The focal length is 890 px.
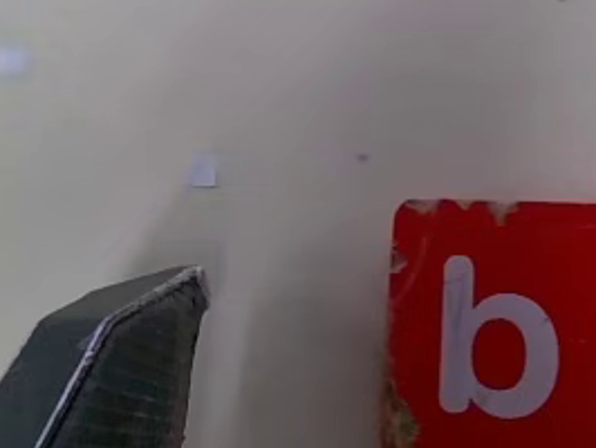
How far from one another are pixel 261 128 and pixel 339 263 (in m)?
0.02

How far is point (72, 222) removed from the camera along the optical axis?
0.391 feet

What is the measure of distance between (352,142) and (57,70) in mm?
45

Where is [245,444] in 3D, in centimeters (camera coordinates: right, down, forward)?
(-0.6, 2.6, 10.4)

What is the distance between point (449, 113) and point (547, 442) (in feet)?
0.16

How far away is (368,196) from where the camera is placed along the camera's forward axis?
4.61 inches

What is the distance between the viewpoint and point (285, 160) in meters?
0.12

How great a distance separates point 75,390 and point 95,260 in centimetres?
4.9

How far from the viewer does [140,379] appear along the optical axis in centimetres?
8.0

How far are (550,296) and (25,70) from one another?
0.08 metres

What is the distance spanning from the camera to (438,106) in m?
0.12

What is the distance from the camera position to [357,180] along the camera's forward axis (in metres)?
0.12

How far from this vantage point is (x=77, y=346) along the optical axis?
7.3cm

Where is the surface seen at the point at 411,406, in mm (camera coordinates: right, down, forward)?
(12, 20, 96)

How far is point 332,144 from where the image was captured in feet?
0.40

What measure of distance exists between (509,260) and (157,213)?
47 mm

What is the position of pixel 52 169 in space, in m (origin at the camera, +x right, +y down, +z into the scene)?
(-0.033, -0.007, 0.123)

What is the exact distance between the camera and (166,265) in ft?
0.38
